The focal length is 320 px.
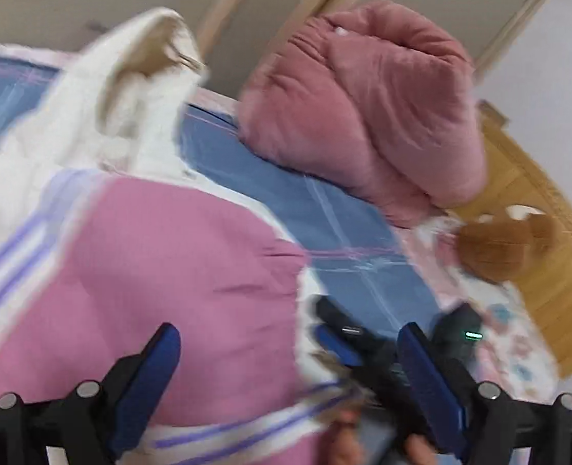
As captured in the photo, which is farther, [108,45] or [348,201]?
[348,201]

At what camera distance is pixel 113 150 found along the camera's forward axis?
1.057 feet

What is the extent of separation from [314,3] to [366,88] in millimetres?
416

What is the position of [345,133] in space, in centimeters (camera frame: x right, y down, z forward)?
(11.9, -19.7, 60.2)

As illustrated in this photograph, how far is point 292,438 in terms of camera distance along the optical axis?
235 mm

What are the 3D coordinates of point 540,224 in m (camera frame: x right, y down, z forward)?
(0.769, -0.032, 0.725)

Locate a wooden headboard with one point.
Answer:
(559,273)

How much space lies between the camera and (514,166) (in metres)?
1.014

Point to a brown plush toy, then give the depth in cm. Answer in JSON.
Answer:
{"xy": [502, 242], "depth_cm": 72.4}

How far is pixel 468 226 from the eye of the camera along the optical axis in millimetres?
835

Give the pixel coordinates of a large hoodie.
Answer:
(164, 273)

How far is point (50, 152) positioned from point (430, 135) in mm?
594

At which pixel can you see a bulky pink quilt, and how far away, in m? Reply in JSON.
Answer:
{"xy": [379, 109], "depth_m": 0.563}

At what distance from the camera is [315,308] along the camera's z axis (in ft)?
0.722

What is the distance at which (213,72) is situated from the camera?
31.30 inches

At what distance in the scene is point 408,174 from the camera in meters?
0.688

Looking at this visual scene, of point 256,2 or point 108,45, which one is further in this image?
point 256,2

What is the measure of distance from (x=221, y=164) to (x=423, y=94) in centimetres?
37.8

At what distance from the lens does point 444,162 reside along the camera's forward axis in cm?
60.7

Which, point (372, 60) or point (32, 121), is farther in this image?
point (372, 60)

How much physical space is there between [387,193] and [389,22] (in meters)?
0.416
